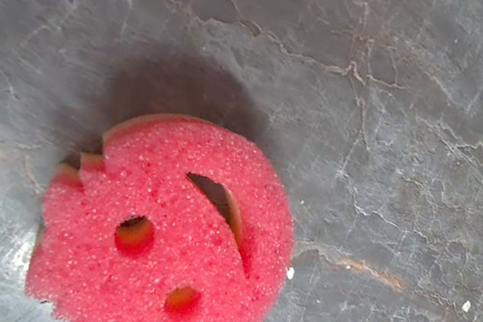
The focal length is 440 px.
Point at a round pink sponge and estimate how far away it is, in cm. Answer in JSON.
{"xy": [163, 276], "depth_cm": 17.7}
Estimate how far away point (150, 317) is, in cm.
17.9
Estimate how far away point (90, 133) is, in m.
0.192
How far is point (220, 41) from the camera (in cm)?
20.4
